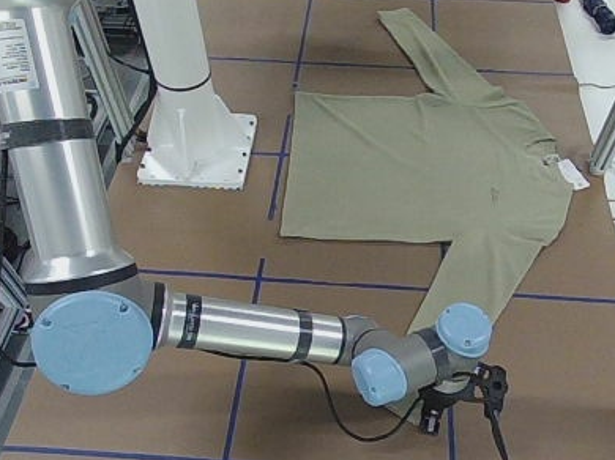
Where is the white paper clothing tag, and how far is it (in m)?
(570, 170), 1.445 m
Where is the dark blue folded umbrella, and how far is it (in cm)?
(593, 3), 204.5 cm
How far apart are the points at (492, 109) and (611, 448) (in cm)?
95.2
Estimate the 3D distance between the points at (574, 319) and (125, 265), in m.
0.919
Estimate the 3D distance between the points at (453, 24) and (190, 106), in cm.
98.4
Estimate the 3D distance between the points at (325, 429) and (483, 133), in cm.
89.7
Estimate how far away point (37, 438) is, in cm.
104.3
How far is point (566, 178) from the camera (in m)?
1.427
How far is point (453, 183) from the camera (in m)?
1.417
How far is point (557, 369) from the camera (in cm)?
112.8
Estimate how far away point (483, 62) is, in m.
1.720
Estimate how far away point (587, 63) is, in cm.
188.9
